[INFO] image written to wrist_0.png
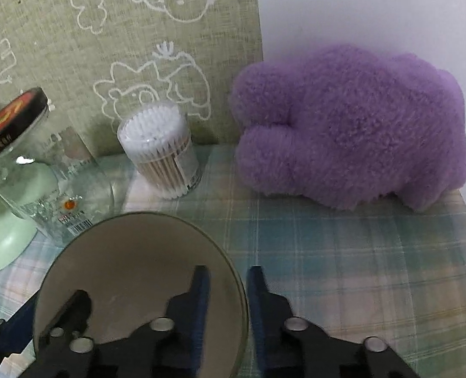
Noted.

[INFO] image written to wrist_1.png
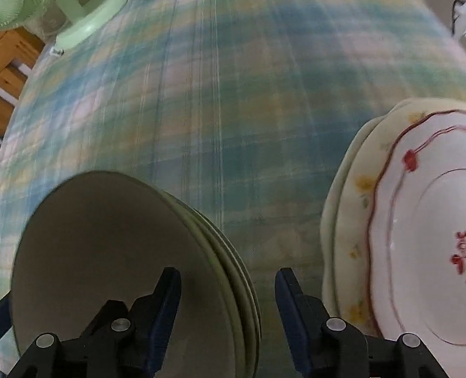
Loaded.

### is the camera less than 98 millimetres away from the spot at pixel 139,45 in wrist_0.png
No.

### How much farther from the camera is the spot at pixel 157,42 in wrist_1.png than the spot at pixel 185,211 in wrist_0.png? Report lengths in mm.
51 millimetres.

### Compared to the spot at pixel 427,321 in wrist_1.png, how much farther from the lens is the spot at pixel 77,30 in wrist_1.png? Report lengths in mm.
242 millimetres.

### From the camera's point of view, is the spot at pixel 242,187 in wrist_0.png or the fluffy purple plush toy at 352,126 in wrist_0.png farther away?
The spot at pixel 242,187 in wrist_0.png.

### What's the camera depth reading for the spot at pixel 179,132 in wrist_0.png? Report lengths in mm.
195 millimetres.

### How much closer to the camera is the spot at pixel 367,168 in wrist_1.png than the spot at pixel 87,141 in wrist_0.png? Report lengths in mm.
159 millimetres.

